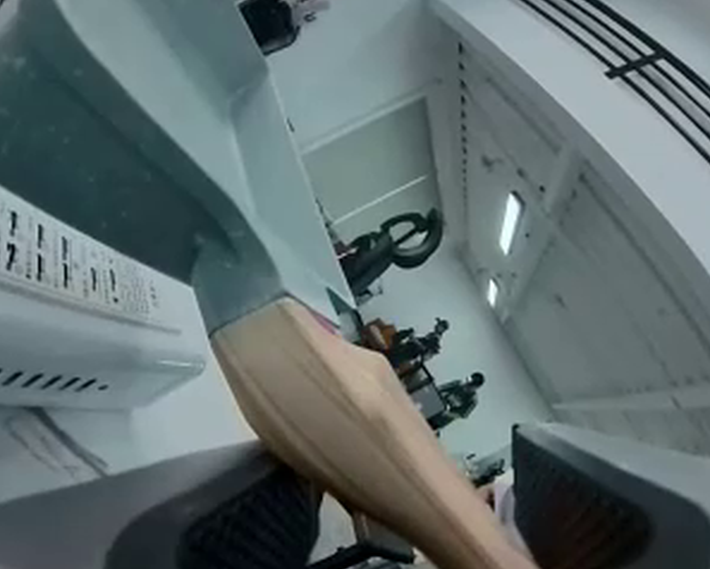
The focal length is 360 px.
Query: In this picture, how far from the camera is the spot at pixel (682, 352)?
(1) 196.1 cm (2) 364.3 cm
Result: 1
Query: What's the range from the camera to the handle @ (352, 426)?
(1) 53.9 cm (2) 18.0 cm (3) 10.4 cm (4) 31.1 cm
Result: 3
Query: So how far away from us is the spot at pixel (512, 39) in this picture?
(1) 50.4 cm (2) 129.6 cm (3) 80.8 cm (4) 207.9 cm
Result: 4
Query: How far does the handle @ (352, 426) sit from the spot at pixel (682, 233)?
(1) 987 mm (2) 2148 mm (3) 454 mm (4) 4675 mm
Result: 2
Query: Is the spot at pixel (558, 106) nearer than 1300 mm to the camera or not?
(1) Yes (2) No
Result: 2
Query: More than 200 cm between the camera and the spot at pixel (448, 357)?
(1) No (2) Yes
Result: 2
